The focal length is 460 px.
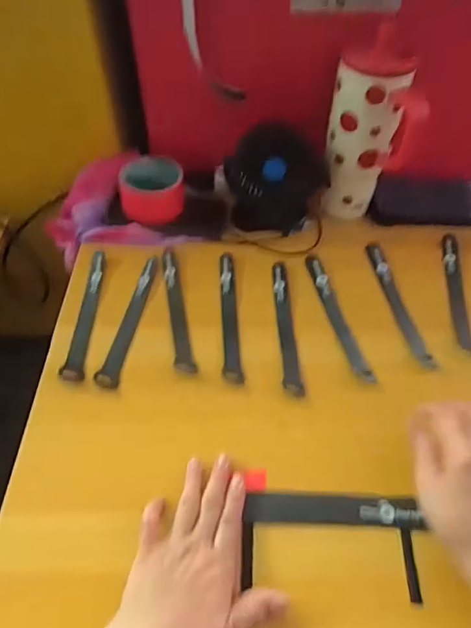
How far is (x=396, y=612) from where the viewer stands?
373 millimetres

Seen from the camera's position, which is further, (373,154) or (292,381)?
(373,154)

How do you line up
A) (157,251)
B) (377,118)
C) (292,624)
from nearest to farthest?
(292,624) → (377,118) → (157,251)

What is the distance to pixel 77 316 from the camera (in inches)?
21.90

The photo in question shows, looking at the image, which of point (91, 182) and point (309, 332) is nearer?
point (309, 332)

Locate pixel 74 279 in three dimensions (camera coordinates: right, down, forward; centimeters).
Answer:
(-20.9, -4.5, 59.8)

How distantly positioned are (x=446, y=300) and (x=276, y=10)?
0.40 m

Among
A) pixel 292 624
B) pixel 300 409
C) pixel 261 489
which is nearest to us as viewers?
pixel 292 624

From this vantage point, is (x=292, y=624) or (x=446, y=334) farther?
(x=446, y=334)

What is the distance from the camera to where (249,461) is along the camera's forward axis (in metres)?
0.45

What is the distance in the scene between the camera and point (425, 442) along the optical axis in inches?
15.77

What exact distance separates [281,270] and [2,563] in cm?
42.9

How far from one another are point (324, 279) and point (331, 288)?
0.057 ft

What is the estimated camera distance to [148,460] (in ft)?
1.51

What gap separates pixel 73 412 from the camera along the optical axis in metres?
0.47

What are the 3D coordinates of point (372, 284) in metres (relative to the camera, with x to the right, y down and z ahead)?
(0.175, -0.038, 0.592)

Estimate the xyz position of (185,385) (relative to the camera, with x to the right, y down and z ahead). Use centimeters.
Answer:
(-5.5, 7.8, 50.3)

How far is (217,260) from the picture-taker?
2.003ft

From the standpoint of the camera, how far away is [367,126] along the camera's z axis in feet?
1.79

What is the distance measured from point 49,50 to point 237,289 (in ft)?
2.33

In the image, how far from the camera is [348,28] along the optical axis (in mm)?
510

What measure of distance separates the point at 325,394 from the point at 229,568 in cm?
19.3

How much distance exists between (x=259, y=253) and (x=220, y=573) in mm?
385
